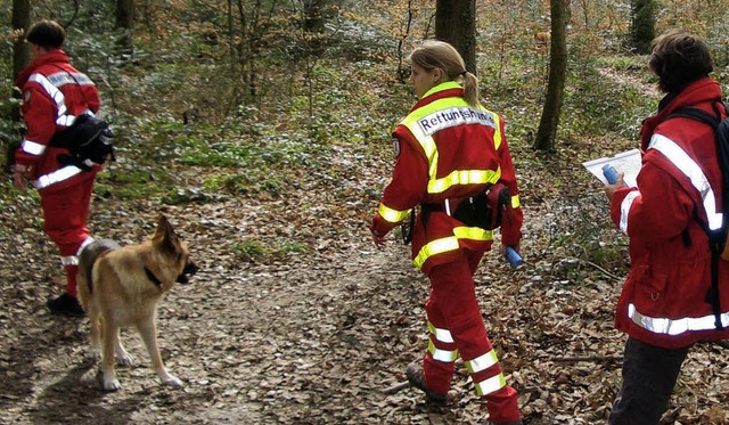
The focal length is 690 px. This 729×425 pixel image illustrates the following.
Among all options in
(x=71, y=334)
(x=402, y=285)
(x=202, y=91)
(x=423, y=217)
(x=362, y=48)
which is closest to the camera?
(x=423, y=217)

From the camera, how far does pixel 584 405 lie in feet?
15.5

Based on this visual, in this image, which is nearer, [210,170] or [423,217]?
[423,217]

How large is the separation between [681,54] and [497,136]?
1.44 meters

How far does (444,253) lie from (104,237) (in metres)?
5.86

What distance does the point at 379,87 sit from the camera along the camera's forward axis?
56.3ft

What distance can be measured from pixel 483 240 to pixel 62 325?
14.0ft

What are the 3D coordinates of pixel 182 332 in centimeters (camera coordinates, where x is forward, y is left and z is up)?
(668, 177, -116)

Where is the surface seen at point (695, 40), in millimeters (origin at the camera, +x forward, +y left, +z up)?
(3189, -1538, 799)

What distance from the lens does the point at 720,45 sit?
15.7 m

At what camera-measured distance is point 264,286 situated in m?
7.88

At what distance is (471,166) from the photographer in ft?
14.0

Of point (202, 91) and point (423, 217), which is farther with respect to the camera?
point (202, 91)

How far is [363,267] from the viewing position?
8281 mm

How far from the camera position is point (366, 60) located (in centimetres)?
1877

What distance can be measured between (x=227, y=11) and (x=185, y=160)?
5130 mm

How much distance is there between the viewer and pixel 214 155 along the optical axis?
1194cm

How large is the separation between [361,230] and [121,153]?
4476 mm

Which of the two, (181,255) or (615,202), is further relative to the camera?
(181,255)

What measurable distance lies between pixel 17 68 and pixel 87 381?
602 centimetres

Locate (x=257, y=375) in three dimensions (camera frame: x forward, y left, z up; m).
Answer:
(5.86, 0.91, -1.39)

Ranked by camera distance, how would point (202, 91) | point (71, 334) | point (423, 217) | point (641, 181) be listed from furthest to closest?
point (202, 91) > point (71, 334) > point (423, 217) > point (641, 181)

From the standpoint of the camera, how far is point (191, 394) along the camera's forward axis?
5465 millimetres
